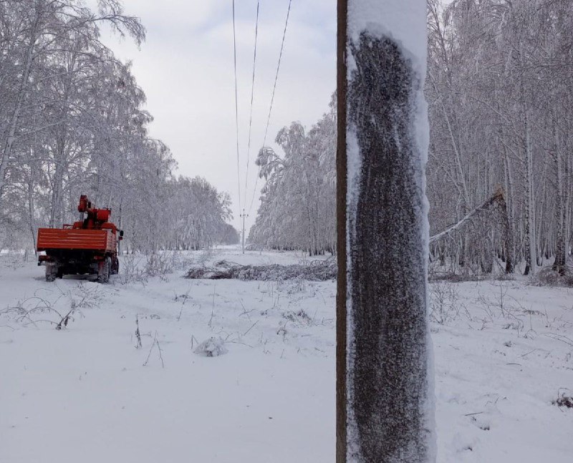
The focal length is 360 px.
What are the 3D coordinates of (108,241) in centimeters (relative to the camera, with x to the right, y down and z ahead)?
(-497, 28, 1016)

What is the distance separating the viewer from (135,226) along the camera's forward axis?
25938 millimetres

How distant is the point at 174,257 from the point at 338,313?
635 inches

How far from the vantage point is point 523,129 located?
11406 millimetres

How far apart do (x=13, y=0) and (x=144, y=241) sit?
25.1 metres

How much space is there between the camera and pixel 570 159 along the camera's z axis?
42.9 ft

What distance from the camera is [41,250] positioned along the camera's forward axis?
966cm

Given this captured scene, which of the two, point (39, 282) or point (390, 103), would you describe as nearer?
point (390, 103)

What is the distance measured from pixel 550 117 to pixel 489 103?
1.83 metres

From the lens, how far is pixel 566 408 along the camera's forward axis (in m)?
2.71

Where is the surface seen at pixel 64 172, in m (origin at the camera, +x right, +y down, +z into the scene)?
(-8.80, -2.36, 14.46)

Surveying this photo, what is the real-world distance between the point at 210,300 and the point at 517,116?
11.3m

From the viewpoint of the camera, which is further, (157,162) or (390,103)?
(157,162)

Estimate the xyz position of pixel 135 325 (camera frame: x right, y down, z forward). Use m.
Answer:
(-2.08, 1.29, 5.01)

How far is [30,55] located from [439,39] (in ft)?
37.8

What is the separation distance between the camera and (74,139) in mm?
11062

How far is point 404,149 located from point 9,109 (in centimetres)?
1202

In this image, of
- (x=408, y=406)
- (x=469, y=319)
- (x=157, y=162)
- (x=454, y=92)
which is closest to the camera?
(x=408, y=406)

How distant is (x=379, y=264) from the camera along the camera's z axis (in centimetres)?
118

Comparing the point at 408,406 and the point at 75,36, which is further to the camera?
the point at 75,36

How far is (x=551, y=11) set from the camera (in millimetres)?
7316

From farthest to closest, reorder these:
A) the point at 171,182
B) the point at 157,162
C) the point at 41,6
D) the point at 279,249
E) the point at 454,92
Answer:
the point at 279,249, the point at 171,182, the point at 157,162, the point at 454,92, the point at 41,6

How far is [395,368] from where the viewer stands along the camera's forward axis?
3.83 feet
